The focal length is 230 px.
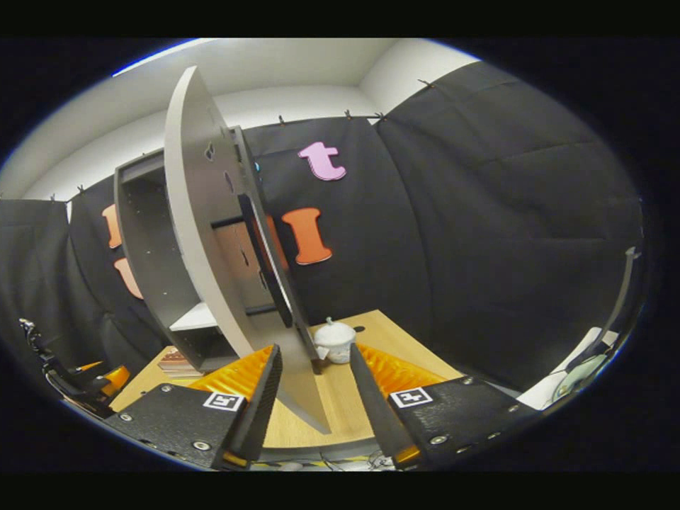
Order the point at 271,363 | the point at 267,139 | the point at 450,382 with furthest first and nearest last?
1. the point at 267,139
2. the point at 271,363
3. the point at 450,382

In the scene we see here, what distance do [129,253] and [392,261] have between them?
1.228 metres

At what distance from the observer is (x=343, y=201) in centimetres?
115.0

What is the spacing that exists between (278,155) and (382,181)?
584 millimetres

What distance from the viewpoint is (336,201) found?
3.751 feet

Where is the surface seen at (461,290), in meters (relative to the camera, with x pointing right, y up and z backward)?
(0.700, -0.222, -1.137)

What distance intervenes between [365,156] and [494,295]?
1080 mm

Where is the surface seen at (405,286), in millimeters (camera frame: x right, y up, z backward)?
(400, -212, -1309)

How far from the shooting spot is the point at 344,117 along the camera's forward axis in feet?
3.564

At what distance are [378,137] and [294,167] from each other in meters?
0.543

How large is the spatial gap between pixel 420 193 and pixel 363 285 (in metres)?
0.666

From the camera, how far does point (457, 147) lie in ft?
2.752

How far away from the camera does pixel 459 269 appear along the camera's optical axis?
1.117 meters

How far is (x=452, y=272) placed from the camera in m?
1.161

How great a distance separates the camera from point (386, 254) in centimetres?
124.8

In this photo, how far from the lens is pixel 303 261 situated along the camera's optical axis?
116.8 cm

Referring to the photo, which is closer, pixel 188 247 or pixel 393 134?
pixel 188 247

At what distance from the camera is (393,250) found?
1252 millimetres

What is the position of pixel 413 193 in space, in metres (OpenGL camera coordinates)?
(0.423, 0.391, -1.189)

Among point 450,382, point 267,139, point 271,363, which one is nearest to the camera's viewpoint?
point 450,382

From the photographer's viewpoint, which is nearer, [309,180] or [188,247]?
[188,247]

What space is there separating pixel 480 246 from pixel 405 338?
2.025 ft
